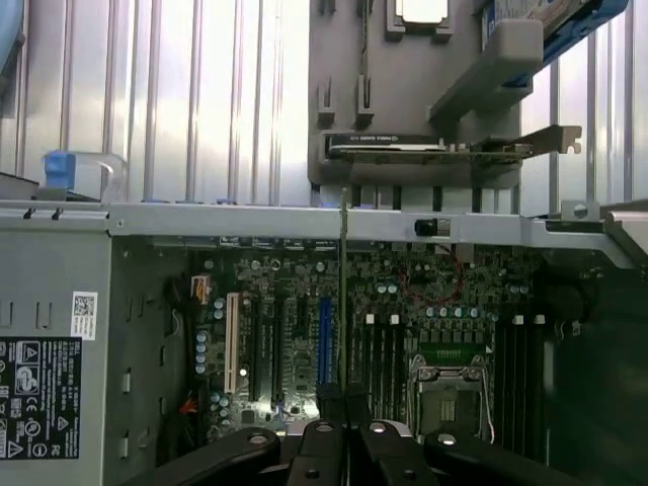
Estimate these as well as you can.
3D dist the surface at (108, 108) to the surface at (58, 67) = 61mm
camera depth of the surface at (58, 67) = 372mm
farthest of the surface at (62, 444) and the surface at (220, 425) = the surface at (220, 425)
